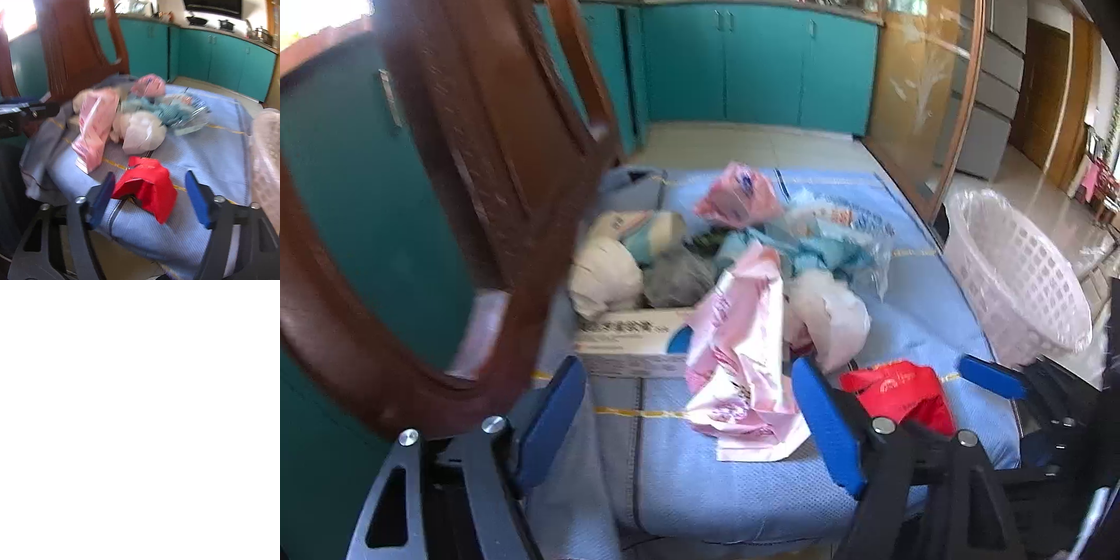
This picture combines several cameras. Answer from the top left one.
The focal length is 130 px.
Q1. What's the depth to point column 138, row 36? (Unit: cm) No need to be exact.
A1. Roughly 73cm from the viewpoint.

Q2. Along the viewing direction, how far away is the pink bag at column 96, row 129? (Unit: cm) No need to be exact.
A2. Estimated at 17cm.

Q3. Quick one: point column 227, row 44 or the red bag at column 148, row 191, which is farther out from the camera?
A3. That would be point column 227, row 44.

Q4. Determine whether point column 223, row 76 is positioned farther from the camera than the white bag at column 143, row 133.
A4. Yes.

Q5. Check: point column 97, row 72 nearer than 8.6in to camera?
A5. No.

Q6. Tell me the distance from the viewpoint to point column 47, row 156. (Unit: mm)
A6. Point column 47, row 156 sits about 211mm away.

